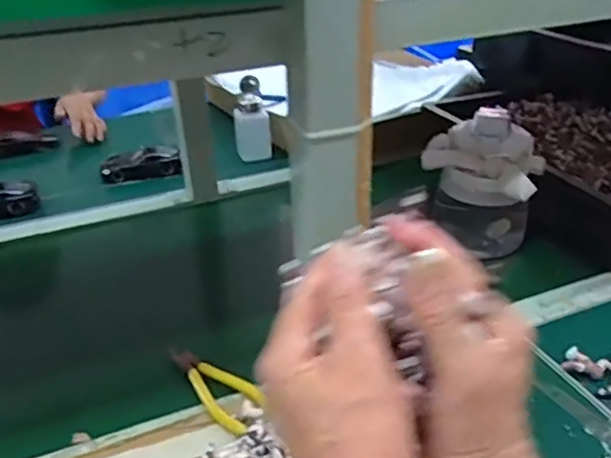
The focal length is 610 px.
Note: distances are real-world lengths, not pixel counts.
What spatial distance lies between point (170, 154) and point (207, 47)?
0.612m

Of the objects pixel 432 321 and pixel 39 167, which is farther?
pixel 39 167

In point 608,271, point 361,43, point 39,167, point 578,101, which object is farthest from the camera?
point 39,167

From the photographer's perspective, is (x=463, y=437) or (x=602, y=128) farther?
(x=602, y=128)

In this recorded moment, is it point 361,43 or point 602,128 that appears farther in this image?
point 602,128

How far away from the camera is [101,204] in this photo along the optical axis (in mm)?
931

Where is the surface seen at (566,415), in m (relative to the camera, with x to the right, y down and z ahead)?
(0.235, 0.168, 0.552)

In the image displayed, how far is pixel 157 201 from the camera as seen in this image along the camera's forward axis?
36.83 inches

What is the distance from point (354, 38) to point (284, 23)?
5.2 cm

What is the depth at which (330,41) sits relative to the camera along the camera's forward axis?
0.417 metres

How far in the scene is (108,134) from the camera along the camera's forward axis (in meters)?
1.152

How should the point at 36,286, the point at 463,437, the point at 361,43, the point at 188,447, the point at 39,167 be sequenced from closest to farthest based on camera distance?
the point at 463,437, the point at 361,43, the point at 188,447, the point at 36,286, the point at 39,167

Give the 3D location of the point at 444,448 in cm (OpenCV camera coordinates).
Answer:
(6.5, 10.3, 28.5)

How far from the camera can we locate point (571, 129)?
0.932 meters

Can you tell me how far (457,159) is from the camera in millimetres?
727

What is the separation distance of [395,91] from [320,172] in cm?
71.3

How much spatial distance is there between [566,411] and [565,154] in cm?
40.8

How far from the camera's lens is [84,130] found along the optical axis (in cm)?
110.7

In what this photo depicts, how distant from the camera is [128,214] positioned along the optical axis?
0.907m

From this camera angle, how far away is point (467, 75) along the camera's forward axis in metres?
1.107

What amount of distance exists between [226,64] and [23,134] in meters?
0.818

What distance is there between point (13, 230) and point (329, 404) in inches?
28.45

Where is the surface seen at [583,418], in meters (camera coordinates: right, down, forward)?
(0.249, 0.171, 0.550)
